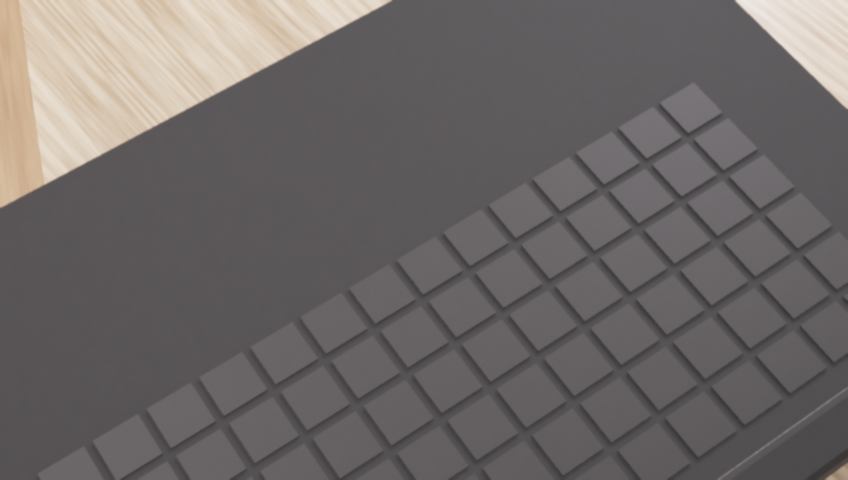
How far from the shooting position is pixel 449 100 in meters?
0.481

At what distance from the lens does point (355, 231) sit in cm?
45.4

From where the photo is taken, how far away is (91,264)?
44.8 cm

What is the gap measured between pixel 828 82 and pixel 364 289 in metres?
0.197

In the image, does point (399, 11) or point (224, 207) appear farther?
point (399, 11)

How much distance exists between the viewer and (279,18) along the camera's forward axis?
0.517 meters

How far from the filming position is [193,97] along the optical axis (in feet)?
1.636

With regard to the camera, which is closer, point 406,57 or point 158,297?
point 158,297

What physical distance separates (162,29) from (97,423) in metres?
0.169

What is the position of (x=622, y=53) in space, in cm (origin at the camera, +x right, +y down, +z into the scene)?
(7.3, -6.9, 49.2)

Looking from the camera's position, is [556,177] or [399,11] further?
[399,11]

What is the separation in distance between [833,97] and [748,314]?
9.7 centimetres

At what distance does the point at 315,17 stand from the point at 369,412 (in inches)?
6.82

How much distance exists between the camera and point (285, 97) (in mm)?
482

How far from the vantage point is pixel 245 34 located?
0.513m

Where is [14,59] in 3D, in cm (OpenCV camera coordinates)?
(-15.5, -6.8, 50.6)

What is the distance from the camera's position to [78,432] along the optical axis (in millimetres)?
418

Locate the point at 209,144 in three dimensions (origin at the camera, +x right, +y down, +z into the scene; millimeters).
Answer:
(-76, -34, 472)

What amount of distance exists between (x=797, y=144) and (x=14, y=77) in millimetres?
289

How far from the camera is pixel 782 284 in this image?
0.442 m

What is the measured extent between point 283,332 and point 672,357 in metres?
0.126
